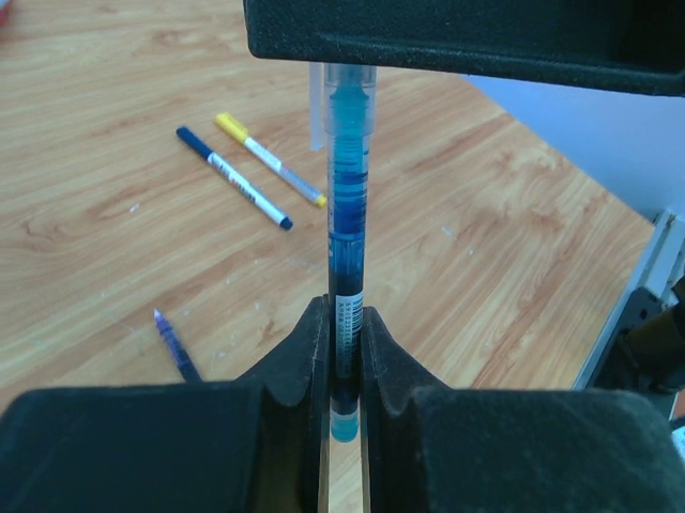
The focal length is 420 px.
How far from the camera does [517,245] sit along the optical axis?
1.475ft

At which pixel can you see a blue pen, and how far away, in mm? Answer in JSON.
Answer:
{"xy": [348, 229], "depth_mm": 100}

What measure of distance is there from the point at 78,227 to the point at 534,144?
0.560 meters

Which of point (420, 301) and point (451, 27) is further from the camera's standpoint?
point (420, 301)

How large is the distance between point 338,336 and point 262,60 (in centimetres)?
47.5

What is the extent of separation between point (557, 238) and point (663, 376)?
177 millimetres

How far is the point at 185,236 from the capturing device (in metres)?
0.331

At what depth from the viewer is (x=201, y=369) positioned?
27.7 cm

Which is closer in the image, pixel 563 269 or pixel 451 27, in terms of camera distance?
pixel 451 27

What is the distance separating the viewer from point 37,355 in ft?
0.826

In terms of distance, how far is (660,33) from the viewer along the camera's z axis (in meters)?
0.074

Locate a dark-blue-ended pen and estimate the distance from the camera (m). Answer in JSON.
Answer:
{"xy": [233, 177], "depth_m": 0.369}

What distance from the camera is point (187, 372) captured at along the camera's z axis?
26.7 centimetres

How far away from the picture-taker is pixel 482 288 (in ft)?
1.305

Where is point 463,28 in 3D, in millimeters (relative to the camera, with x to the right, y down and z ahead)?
(21, -43, 76)

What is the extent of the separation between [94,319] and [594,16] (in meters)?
0.303

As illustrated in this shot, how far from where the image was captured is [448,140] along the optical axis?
52.7 cm

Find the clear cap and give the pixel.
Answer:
(350, 95)

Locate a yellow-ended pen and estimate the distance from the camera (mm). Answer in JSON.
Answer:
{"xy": [270, 160], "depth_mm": 396}

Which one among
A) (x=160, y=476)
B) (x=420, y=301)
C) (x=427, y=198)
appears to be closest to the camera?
(x=160, y=476)

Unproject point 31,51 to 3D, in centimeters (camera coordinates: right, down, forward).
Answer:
(-30.1, -19.8, 39.2)
